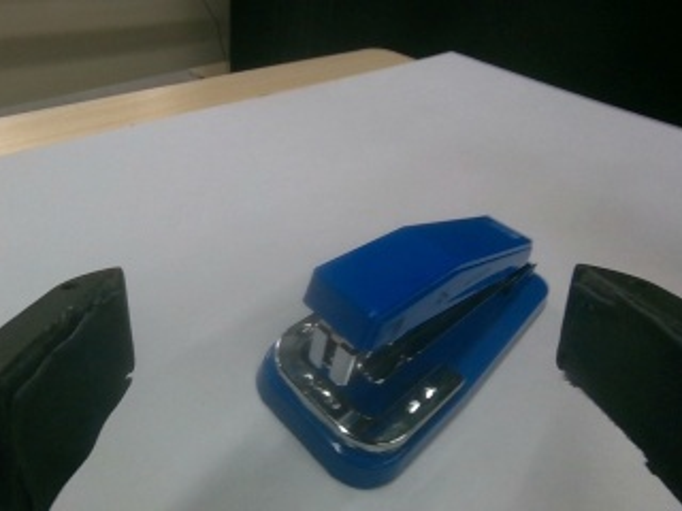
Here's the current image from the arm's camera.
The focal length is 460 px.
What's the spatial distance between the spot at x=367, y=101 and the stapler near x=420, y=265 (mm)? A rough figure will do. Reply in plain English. The real-world distance between the spot at x=367, y=101 and the stapler near x=420, y=265 is approximately 280 millimetres.
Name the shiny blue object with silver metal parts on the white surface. a stapler
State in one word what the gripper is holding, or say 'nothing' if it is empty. nothing
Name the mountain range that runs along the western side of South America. the Andes
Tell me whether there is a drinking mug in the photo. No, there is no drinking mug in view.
